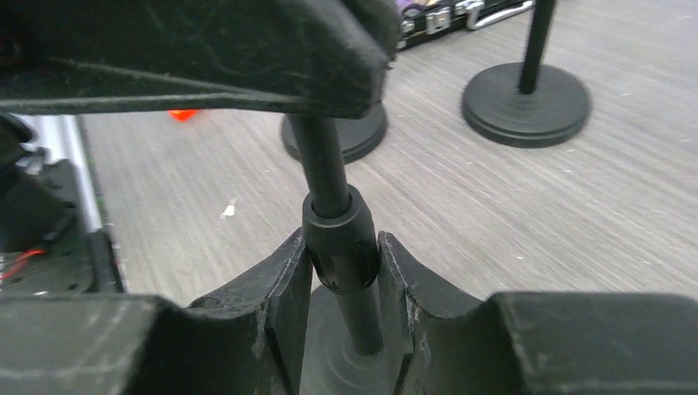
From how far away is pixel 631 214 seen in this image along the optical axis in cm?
25.5

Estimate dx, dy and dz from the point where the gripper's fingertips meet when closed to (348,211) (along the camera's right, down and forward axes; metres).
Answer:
(0.002, -0.013, -0.037)

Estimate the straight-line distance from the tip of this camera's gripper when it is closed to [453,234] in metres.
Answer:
0.144

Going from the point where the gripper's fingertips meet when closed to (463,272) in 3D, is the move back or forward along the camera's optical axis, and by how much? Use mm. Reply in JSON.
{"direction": "forward", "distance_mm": 99}

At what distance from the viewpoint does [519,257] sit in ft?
0.813

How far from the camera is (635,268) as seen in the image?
0.230m

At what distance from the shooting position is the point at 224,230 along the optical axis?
306 millimetres

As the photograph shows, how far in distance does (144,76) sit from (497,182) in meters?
0.275

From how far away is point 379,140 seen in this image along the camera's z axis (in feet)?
1.117

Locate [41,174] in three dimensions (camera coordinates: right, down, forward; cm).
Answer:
(-33.4, -2.7, 38.0)

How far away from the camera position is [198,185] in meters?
0.347

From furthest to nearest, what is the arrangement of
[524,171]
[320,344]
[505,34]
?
[505,34] → [524,171] → [320,344]

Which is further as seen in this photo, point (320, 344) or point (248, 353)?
point (320, 344)

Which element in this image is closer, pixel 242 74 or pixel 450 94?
pixel 242 74

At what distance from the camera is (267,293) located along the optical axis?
0.082 meters

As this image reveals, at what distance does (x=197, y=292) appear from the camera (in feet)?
0.892

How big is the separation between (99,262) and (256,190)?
5.71 inches

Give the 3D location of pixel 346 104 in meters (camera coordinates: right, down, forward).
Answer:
(-0.001, -0.017, 0.066)

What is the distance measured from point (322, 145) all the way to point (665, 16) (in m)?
0.512

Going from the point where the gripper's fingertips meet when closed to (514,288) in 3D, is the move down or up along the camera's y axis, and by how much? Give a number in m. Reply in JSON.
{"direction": "down", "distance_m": 0.043}

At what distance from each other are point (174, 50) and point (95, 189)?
384 millimetres

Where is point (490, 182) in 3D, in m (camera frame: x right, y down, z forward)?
(0.115, -0.014, 0.294)

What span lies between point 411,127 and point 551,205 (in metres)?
0.145

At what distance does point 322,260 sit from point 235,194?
233mm

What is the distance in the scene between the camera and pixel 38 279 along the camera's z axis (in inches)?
11.54

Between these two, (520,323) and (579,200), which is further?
(579,200)

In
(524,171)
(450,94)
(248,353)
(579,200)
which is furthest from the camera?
(450,94)
